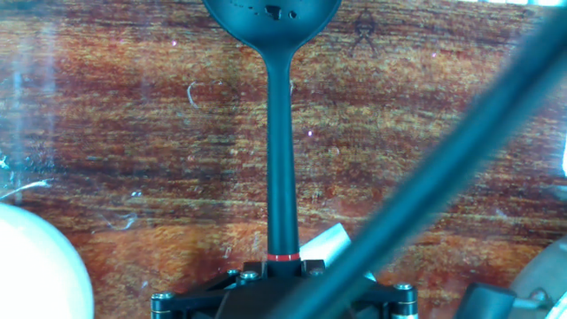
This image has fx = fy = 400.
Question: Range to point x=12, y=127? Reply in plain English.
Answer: Its depth is about 332 millimeters.

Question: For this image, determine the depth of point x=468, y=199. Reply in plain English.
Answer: It's roughly 335 millimeters from the lens.

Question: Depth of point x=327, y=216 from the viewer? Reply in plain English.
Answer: 337 millimeters from the camera.

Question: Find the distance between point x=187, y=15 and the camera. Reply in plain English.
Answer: 323 millimeters or so.

